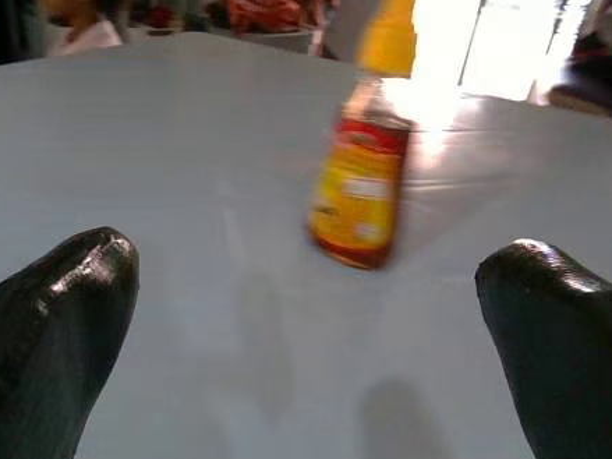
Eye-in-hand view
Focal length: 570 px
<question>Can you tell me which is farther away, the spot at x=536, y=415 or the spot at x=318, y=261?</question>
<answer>spot at x=318, y=261</answer>
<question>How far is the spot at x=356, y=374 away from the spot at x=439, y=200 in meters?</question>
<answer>0.205</answer>
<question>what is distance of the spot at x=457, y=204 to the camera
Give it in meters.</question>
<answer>0.414</answer>
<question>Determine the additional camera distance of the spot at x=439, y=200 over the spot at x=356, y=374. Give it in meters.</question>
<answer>0.173</answer>
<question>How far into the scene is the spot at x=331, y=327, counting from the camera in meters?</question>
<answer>0.267</answer>
